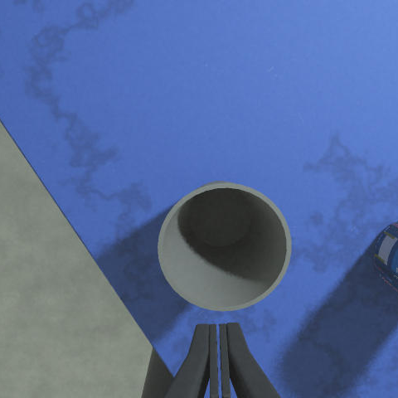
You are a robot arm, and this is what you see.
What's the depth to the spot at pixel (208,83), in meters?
0.322m

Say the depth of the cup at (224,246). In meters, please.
0.342m

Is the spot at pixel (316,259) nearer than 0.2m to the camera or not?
no

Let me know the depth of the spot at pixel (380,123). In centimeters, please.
32.5cm

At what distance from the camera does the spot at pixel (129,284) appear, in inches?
14.0in

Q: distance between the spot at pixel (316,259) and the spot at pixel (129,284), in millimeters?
163mm

